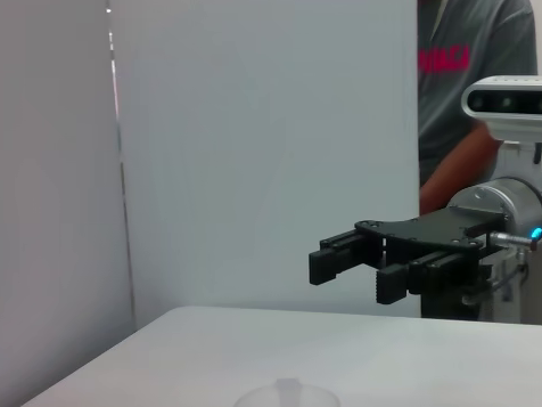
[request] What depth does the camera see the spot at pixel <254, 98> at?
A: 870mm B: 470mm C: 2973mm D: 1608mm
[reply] A
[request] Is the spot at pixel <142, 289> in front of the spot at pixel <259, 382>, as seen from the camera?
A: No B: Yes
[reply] A
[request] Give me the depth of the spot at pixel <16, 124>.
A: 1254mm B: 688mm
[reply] B
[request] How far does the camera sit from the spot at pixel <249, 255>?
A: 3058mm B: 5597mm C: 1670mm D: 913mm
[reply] D
